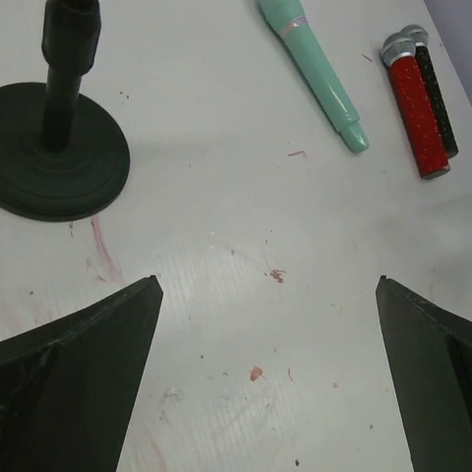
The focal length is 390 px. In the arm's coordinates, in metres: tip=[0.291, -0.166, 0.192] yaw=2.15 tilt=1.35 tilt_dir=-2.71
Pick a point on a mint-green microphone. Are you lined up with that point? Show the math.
Mint-green microphone: pixel (284, 15)
Where the gripper would land if lowered straight down: (148, 350)
Gap right in the picture ≈ 0.091 m
Gap up in the picture ≈ 0.389 m
Picture right, in the arm's axes = (cos(yaw), sin(yaw)) = (cos(2.15), sin(2.15)) = (-0.547, 0.837)
Picture up, in the arm's axes = (-sin(yaw), cos(yaw)) = (-0.837, -0.547)
Move = gap right × picture right + gap up × picture up = 0.091 × (-0.547, 0.837) + 0.389 × (-0.837, -0.547) = (-0.375, -0.137) m
Goal = tip + move = (0.291, -0.166) + (-0.375, -0.137) = (-0.084, -0.303) m
Length of the move = √((-0.375)² + (-0.137)²) = 0.399 m
Lined up (within 0.02 m)? 0.399 ≥ 0.02, so no
